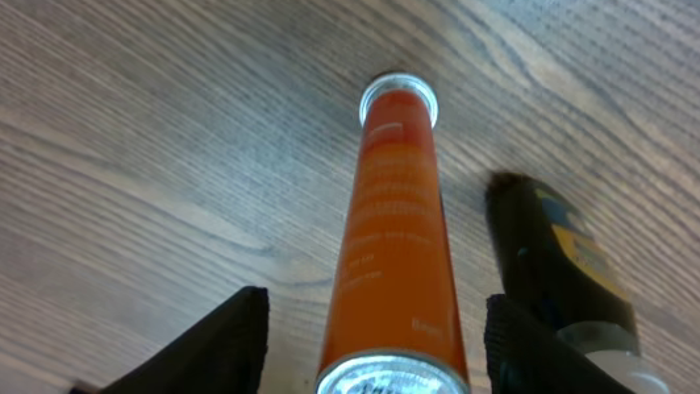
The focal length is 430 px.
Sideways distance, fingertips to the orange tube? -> right 0.4 centimetres
